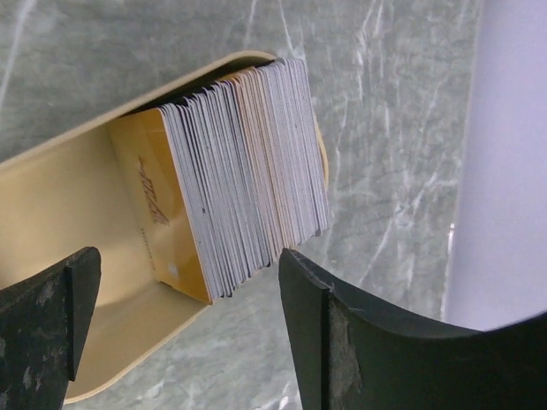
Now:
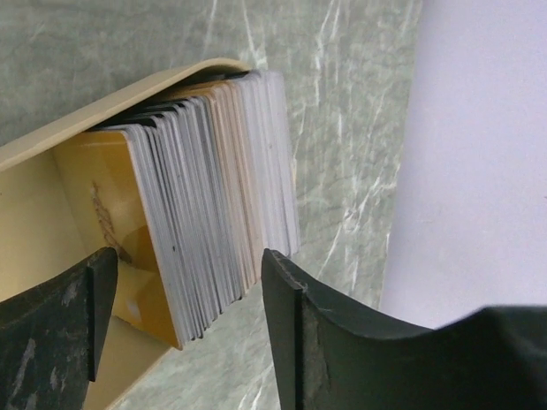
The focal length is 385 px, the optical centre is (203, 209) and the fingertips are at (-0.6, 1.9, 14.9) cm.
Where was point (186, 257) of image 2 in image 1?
[215, 220]
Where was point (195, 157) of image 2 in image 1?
[223, 132]
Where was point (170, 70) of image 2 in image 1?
[209, 65]
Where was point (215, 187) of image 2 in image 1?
[241, 159]
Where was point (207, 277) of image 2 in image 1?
[235, 240]
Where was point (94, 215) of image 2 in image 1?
[141, 186]
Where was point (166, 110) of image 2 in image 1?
[196, 93]
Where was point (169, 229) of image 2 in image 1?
[199, 193]
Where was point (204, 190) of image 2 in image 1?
[231, 161]
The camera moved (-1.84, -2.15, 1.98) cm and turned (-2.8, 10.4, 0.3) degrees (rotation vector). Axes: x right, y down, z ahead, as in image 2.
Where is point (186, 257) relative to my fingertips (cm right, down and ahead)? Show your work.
Same point in image 1: (215, 220)
Lens distortion: small
Corrected for the turn = (215, 220) rotated by (2.8, -10.4, -0.3) degrees = (145, 201)
Parallax in y = 201 − 257 = -56 px
Pixels from centre = 201 − 209 = -8 px
Depth = (focal length × move down − pixels from centre × move ahead) ÷ parallax = (385 × (-2.15) − (-8) × 1.98) ÷ (-56) = (-827.75 − (-15.84)) ÷ (-56) = -811.91 ÷ (-56) = 14.5 cm
Right of the camera = (x − centre x) × depth ÷ focal length = (186 − 203) × 14.5 ÷ 385 = -0.6 cm
Down from the camera = (y − centre y) × depth ÷ focal length = (257 − 209) × 14.5 ÷ 385 = 1.8 cm
Offset = (right, down, depth) − fingertips = (-0.6, 1.8, 14.5) − (-0.6, 1.9, 14.9) = (0.0, -0.1, -0.4) cm
Would closing now pinch that exact spot? yes
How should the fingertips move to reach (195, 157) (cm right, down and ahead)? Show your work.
Same point in image 1: (223, 132)
Lens distortion: small
Corrected for the turn = (223, 132) rotated by (2.8, -10.4, -0.3) degrees = (152, 112)
Parallax in y = 112 − 157 = -45 px
Pixels from centre = 112 − 209 = -97 px
Depth = (focal length × move down − pixels from centre × move ahead) ÷ parallax = (385 × (-2.15) − (-97) × 1.98) ÷ (-45) = (-827.75 − (-192.06)) ÷ (-45) = -635.69 ÷ (-45) = 14.1 cm
Right of the camera = (x − centre x) × depth ÷ focal length = (195 − 203) × 14.1 ÷ 385 = -0.3 cm
Down from the camera = (y − centre y) × depth ÷ focal length = (157 − 209) × 14.1 ÷ 385 = -1.9 cm
Offset = (right, down, depth) − fingertips = (-0.3, -1.9, 14.1) − (-0.6, 1.9, 14.9) = (0.3, -3.8, -0.8) cm
Would closing now pinch that exact spot? no
